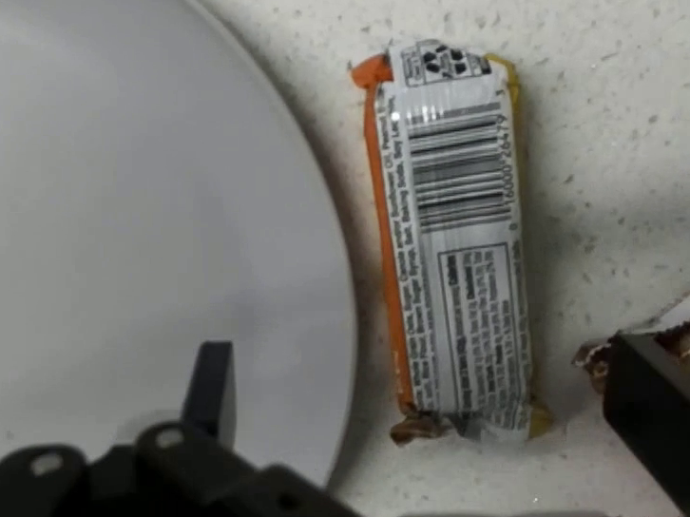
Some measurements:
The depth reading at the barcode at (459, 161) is 7.3 inches.
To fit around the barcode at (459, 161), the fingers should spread 1.0 inches.
